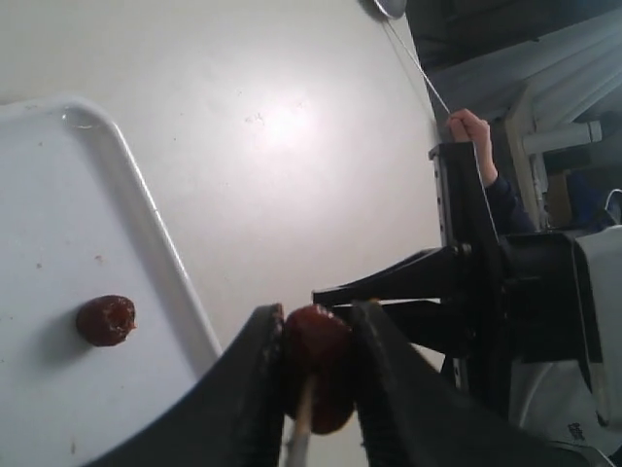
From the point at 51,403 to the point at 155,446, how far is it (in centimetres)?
20.3

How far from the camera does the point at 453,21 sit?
11.298 ft

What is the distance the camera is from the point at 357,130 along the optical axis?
0.561 metres

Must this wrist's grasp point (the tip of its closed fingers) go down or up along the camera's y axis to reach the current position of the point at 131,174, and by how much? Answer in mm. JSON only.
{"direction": "up", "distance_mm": 53}

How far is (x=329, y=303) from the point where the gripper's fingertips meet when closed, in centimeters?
10.6

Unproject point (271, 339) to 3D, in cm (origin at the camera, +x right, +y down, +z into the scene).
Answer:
(-0.8, 2.8, 10.4)

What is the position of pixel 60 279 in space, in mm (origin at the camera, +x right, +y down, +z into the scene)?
(-124, 34, 241)

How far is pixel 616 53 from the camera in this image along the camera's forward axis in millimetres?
1810

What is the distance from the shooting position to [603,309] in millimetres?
191

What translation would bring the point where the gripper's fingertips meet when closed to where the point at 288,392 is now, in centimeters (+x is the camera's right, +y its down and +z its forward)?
(-0.6, 0.9, -1.2)

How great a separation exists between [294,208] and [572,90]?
187.0cm

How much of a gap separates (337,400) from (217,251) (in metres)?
0.245

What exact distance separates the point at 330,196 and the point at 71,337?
0.961ft

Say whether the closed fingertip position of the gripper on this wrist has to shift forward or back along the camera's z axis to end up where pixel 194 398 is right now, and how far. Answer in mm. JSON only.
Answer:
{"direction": "back", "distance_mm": 42}

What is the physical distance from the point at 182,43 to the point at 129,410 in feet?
0.785

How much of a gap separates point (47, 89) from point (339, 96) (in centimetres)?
33.7

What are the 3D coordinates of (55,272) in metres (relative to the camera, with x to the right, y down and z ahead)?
(-0.126, 0.030, 0.240)

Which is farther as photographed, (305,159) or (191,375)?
(305,159)

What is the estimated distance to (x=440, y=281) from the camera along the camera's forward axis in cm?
22.0

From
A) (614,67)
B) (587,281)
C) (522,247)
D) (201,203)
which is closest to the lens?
(587,281)

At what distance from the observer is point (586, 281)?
0.653ft

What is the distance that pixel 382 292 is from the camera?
0.726ft

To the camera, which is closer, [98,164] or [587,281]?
[587,281]

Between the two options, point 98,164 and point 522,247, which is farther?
point 98,164

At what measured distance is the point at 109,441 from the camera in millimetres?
250

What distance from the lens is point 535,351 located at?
20.8 centimetres

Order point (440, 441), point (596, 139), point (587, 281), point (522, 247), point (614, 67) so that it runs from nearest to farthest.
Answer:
point (440, 441) < point (587, 281) < point (522, 247) < point (596, 139) < point (614, 67)
